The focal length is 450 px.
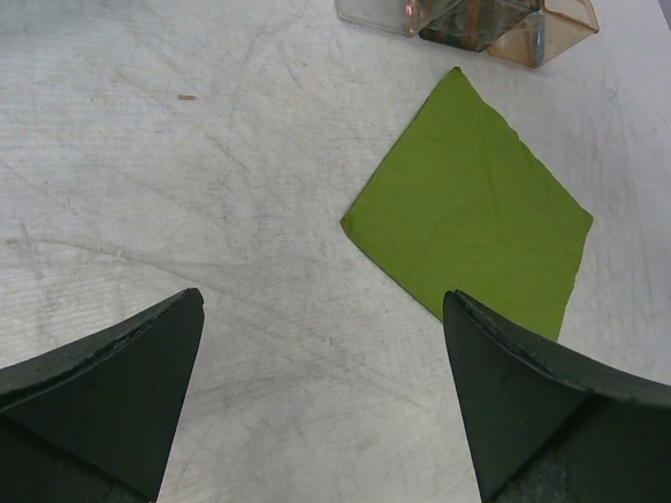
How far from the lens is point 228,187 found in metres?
0.270

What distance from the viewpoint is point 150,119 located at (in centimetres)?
25.8

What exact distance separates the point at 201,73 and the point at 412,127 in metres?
0.160

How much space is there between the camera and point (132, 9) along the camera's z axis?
269 millimetres

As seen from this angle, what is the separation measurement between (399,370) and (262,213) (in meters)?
0.133

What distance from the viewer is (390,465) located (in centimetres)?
27.5

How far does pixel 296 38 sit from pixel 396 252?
16.9 centimetres

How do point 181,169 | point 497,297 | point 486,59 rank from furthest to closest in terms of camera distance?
point 486,59
point 497,297
point 181,169

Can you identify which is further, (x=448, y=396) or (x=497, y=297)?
(x=497, y=297)

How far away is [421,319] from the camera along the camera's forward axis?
0.312 meters

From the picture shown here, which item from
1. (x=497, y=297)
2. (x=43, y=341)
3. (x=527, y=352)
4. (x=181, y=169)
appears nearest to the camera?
(x=527, y=352)

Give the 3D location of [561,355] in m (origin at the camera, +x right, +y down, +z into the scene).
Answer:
(0.045, 0.021, 0.090)

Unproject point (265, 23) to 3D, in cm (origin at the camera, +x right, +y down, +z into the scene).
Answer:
(-4.9, -15.9, 31.2)

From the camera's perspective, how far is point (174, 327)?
0.409ft

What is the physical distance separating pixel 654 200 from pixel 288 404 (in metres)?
0.476

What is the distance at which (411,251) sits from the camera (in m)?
0.320

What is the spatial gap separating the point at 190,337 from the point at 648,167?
22.18 inches

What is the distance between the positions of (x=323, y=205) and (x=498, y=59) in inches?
10.24

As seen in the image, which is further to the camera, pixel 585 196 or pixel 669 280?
pixel 669 280

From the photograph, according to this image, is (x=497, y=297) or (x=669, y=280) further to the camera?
(x=669, y=280)

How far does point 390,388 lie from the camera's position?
288mm

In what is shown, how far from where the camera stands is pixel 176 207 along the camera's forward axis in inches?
9.97

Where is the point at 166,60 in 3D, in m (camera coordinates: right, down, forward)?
(-0.102, -0.116, 0.272)
